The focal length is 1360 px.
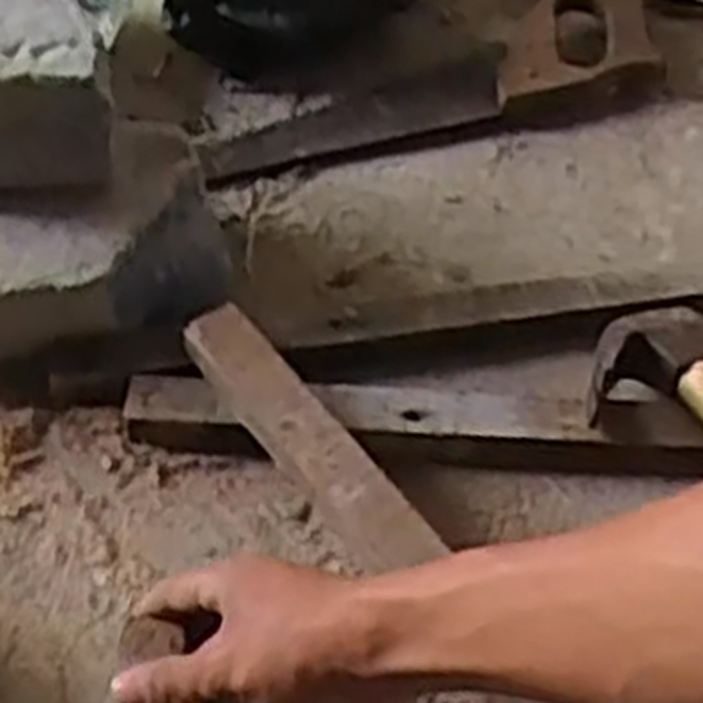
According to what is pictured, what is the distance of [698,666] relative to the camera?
1.252 ft

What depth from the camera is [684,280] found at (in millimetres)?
755

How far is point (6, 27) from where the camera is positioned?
2.343 ft

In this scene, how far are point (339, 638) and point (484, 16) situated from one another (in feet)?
1.90

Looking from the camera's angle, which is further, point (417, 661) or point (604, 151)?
point (604, 151)

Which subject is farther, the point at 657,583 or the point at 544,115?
the point at 544,115

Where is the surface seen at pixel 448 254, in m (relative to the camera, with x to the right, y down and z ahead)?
(0.058, -0.058, 0.811)

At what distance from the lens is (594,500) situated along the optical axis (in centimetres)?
69.3

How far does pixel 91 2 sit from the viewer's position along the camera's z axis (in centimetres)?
88.4

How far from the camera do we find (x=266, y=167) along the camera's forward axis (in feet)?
2.78

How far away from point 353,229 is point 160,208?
14.0 centimetres

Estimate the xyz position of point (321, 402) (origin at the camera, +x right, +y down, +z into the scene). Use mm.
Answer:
(-15, 25, 670)

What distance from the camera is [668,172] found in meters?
0.85

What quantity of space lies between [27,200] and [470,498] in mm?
278

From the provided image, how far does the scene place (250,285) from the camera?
77.7 cm

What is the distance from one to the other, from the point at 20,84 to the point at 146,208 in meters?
0.09

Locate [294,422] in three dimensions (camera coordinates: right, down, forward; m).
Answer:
(-0.028, 0.035, 0.666)

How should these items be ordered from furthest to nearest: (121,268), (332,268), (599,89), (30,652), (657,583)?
1. (599,89)
2. (332,268)
3. (121,268)
4. (30,652)
5. (657,583)

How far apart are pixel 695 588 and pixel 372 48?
558 mm

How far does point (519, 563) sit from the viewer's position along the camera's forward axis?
446 millimetres

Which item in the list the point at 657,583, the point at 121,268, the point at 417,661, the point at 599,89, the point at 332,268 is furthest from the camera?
the point at 599,89

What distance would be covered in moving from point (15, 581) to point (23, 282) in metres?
0.15

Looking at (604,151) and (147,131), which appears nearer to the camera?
(147,131)
